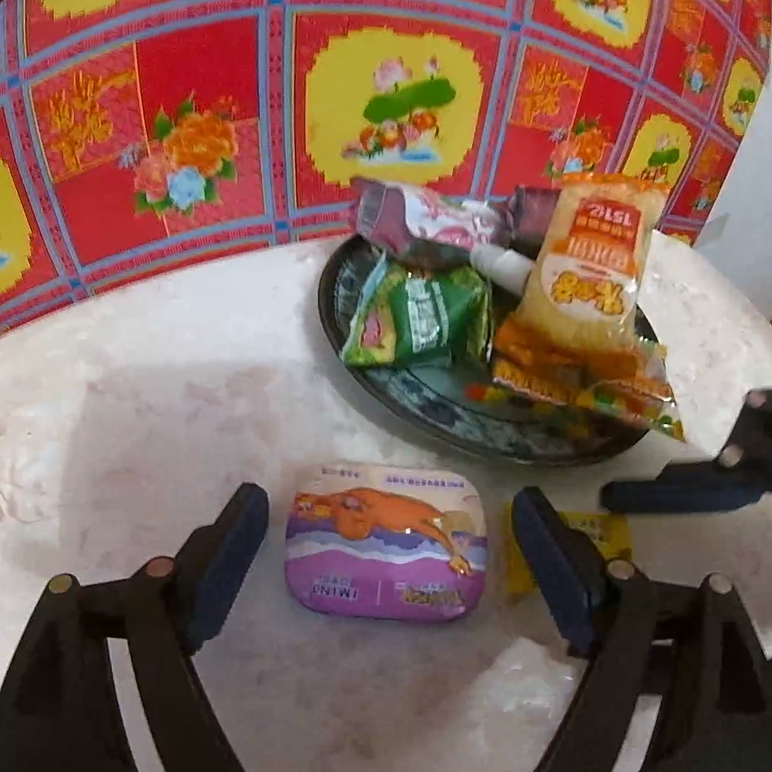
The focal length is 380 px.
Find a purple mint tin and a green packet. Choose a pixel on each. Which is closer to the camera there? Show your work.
Purple mint tin: pixel (377, 540), depth ≈ 9.7 cm
Green packet: pixel (412, 316), depth ≈ 13.0 cm
Depths: 9.7 < 13.0
Answer: purple mint tin
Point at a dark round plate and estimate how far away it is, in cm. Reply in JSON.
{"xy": [457, 405], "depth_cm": 14.1}
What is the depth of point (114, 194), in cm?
15.3
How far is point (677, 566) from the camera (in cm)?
11.0
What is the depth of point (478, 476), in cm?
13.3
